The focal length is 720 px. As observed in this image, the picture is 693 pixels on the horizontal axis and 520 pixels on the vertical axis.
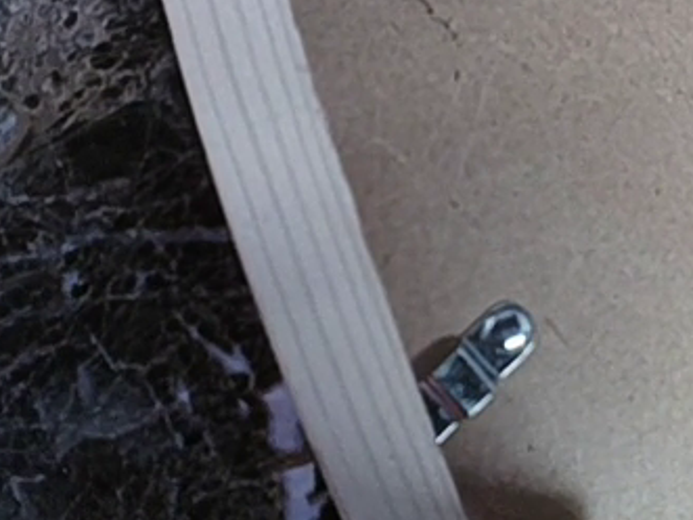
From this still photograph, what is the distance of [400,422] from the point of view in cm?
9.5

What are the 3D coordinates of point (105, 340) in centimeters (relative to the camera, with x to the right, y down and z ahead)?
(-3.3, 1.1, 9.6)

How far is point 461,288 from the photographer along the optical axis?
0.100m

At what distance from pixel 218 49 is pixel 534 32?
0.046 metres

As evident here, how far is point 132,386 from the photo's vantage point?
0.097 metres

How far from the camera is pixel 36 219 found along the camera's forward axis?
0.094m

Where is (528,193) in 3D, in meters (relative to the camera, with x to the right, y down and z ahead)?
(0.026, -0.009, 0.101)

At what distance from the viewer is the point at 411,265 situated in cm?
10.0

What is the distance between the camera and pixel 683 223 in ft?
0.339

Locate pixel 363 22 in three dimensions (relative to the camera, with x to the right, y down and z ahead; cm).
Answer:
(0.2, -3.4, 9.8)

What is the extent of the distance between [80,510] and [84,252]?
0.122 feet

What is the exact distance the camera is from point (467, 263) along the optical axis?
3.95 inches

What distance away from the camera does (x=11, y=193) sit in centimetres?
9.3

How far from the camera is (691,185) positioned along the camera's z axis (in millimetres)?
103

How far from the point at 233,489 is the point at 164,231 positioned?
0.038 metres

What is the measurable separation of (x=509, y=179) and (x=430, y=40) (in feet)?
0.075

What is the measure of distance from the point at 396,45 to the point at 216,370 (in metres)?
0.052
